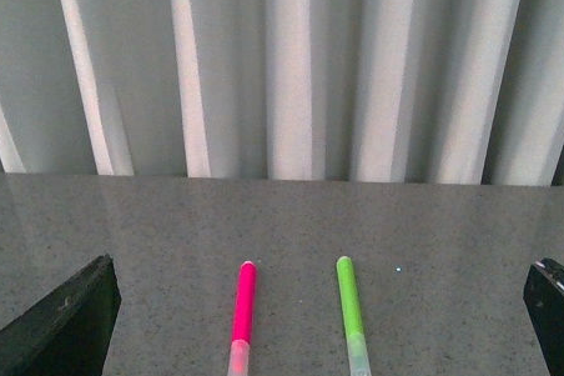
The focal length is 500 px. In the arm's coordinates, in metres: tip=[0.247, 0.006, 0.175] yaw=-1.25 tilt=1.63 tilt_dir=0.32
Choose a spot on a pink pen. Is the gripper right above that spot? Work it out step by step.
Pink pen: pixel (245, 291)
Going straight down, the gripper lands: below the picture
Error right in the picture ≈ -0.041 m
Error up in the picture ≈ 0.277 m
Picture right, in the arm's axes = (cos(yaw), sin(yaw)) = (cos(-1.25), sin(-1.25)) = (0.315, -0.949)
Picture up, in the arm's axes = (-sin(yaw), cos(yaw)) = (0.949, 0.315)
Move = error right × picture right + error up × picture up = -0.041 × (0.315, -0.949) + 0.277 × (0.949, 0.315) = (0.250, 0.126) m
New position = tip + move = (0.247, 0.006) + (0.250, 0.126) = (0.497, 0.132) m
Length of the move = √(0.250² + 0.126²) = 0.280 m
Lined up (within 0.02 m)? 0.280 ≥ 0.02, so no
